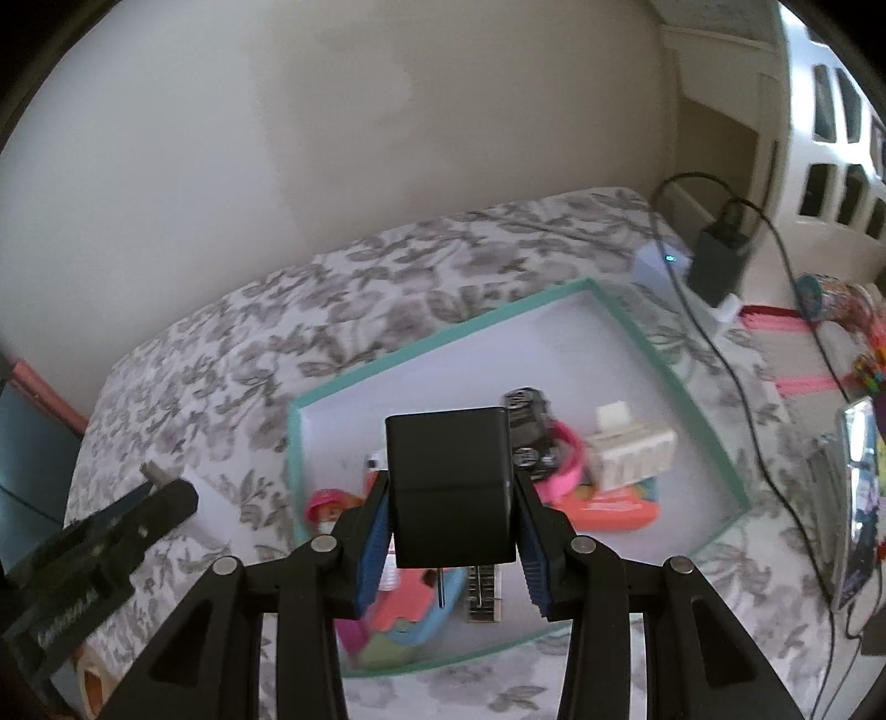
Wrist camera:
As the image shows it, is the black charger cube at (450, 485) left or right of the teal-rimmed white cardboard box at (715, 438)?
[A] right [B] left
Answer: B
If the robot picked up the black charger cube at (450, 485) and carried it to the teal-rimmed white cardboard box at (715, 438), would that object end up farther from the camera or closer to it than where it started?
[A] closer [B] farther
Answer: B
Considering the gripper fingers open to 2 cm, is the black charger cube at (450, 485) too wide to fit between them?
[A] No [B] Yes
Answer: B
